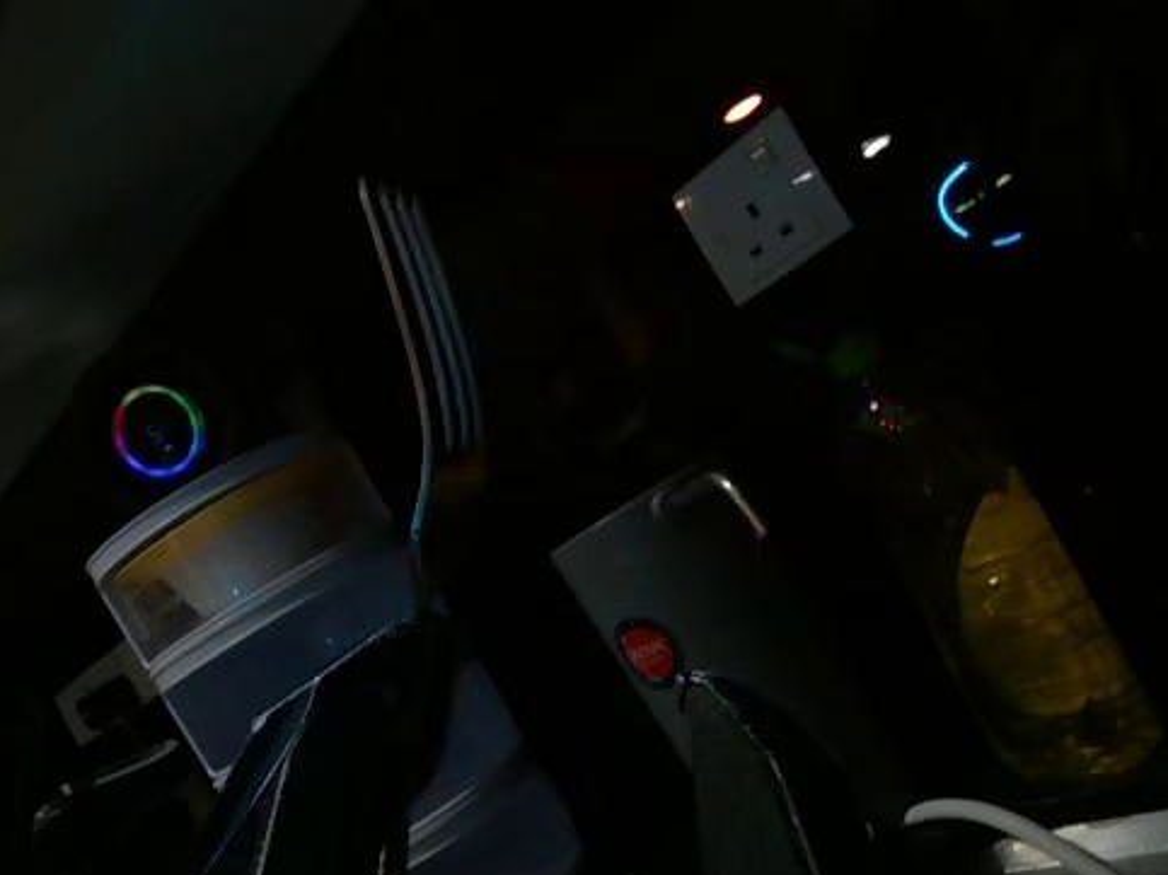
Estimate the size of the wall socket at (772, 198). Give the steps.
Physical size ≈ 7.9 cm
Opposite edges: (699, 247), (818, 168)
Size in the image = √((818 - 699)² + (247 - 168)²) = 143 px
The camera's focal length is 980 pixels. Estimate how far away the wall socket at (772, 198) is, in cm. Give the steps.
Distance = focal length × physical size / size in the image = 980 × 7.9 / 143 = 54.1 cm
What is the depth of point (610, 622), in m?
0.59
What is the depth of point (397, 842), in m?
0.08
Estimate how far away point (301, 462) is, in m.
0.72
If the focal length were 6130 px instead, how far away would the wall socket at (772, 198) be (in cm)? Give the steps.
Distance = focal length × physical size / size in the image = 6130 × 7.9 / 143 = 338.7 cm
